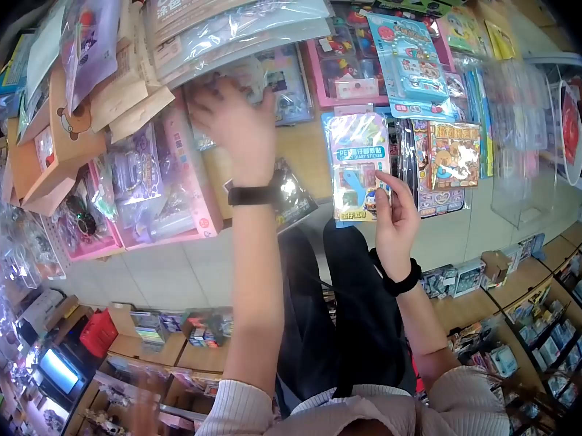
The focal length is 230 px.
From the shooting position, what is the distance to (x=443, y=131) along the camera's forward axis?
240 mm

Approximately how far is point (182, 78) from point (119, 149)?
0.217 m

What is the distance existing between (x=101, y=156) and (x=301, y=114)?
1.225 ft

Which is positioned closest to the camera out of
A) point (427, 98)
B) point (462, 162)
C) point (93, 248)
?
point (427, 98)

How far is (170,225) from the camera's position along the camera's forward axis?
0.330m

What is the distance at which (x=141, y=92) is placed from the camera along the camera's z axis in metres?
0.144

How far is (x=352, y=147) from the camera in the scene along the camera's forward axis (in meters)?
0.277

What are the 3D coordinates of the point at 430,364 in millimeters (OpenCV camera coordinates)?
(225, 230, 248)

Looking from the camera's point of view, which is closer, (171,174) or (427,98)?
(427,98)

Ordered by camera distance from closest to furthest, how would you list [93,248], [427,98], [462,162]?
[427,98], [462,162], [93,248]

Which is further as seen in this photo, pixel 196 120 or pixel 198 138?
pixel 198 138

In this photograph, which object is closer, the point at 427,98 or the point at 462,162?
the point at 427,98

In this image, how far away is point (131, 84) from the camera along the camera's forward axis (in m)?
0.136

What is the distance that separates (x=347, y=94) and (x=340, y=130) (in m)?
0.052

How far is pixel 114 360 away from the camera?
109.5 centimetres

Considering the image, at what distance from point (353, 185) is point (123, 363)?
1.989m

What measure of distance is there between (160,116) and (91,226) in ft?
1.007

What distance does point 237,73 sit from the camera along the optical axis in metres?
0.267

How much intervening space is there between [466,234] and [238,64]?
5.368ft

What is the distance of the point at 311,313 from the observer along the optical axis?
547mm

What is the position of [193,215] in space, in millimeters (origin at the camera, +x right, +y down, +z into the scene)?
(-149, -5, 321)

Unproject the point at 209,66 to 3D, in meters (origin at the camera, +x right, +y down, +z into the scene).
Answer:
(-0.073, -0.141, 0.161)

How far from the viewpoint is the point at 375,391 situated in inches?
12.19
